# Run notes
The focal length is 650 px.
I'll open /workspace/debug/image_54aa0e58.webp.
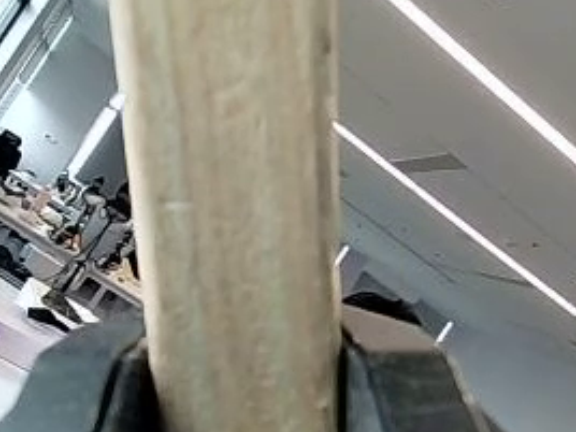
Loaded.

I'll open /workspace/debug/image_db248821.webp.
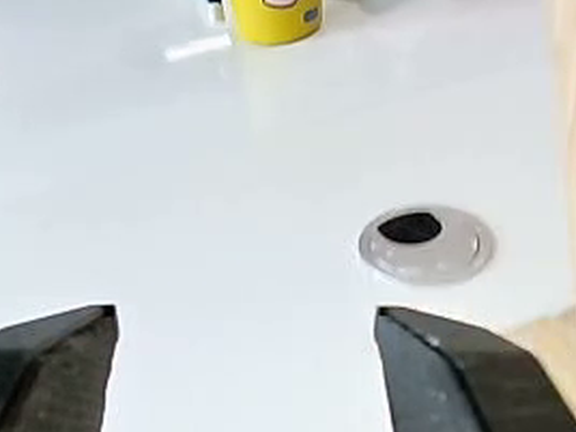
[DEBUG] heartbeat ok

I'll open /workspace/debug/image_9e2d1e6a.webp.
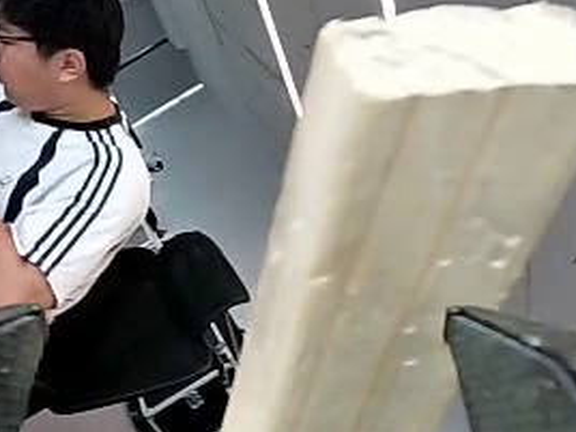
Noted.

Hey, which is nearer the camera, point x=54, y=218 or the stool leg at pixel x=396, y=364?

the stool leg at pixel x=396, y=364

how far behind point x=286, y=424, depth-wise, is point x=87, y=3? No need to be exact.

0.99 m

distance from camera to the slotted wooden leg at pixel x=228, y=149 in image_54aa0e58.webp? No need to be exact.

0.07 m

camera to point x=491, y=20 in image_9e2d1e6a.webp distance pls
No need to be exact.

0.09 m

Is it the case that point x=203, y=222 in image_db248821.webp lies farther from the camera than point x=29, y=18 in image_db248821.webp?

nope

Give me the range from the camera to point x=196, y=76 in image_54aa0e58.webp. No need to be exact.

0.07 m

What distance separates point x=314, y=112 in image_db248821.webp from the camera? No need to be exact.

0.43 m

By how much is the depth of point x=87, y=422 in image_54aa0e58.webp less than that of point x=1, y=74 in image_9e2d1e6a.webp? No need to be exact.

1.07 m

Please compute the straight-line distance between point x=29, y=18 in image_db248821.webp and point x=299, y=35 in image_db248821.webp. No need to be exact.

0.30 m

